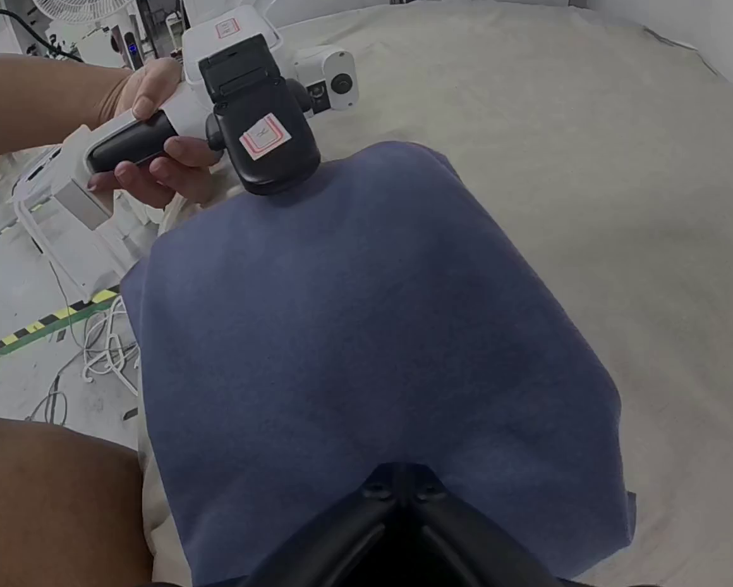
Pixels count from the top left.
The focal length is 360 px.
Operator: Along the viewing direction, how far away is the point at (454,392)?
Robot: Close to 11.7 cm.
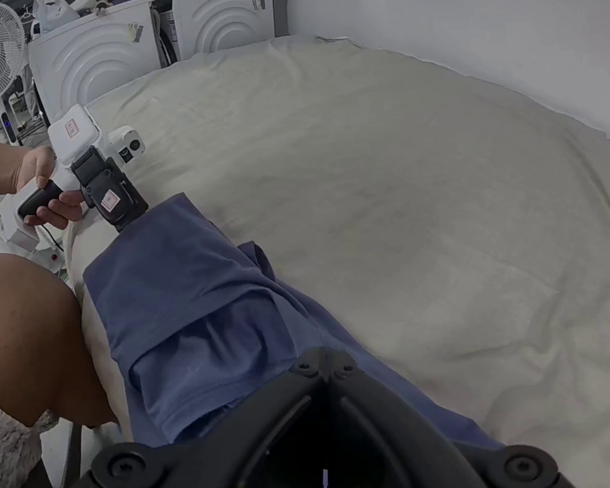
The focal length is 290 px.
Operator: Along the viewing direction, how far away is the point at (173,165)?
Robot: Close to 41.2 cm.
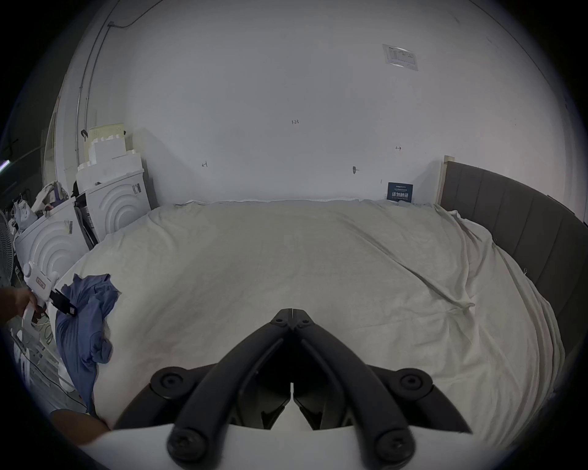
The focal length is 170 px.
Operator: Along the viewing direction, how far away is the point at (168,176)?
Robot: Close to 110.8 cm.
